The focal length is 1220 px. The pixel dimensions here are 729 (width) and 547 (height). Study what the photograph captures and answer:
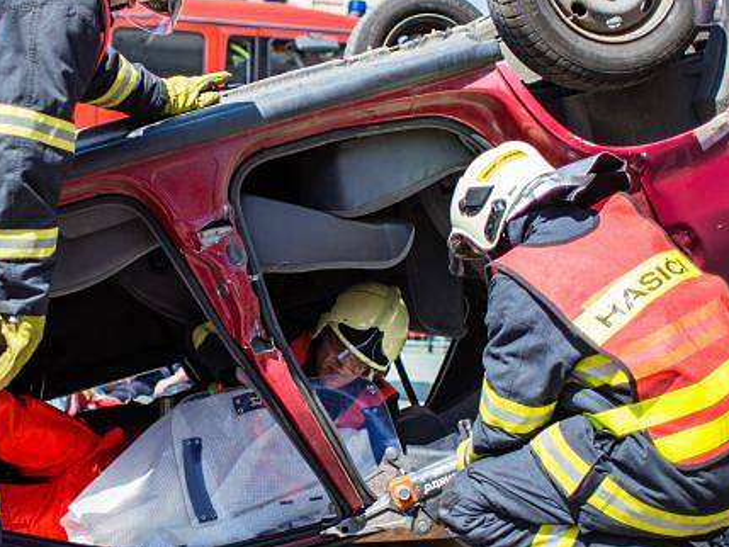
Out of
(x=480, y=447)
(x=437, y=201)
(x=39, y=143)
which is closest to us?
(x=39, y=143)

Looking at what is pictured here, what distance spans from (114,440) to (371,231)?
3.52 ft

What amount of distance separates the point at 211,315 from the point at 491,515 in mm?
934

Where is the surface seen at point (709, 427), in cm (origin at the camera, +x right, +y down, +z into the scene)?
(80, 36, 289)

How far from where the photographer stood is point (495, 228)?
10.2 ft

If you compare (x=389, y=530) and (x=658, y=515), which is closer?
(x=658, y=515)

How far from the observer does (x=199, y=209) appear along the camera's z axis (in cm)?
330

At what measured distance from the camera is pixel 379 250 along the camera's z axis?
3.74 meters

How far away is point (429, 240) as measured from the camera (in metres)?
4.13

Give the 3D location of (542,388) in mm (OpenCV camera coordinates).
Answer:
(424, 274, 2935)

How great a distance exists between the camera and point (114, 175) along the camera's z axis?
3.20m

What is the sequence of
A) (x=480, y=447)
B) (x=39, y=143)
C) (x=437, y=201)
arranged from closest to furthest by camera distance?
1. (x=39, y=143)
2. (x=480, y=447)
3. (x=437, y=201)

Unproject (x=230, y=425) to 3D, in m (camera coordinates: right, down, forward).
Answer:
(-0.41, 0.46, 3.69)

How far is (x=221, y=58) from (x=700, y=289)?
7.31 metres

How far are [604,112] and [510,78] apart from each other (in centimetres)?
53

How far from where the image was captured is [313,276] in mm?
4173

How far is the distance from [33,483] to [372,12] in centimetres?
254

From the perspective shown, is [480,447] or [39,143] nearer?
[39,143]

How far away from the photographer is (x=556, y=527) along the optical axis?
3003mm

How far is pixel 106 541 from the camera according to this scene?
3.48 m

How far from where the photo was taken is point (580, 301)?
2.93 m

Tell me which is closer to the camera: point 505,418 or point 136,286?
point 505,418

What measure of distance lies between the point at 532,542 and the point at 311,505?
0.81 m
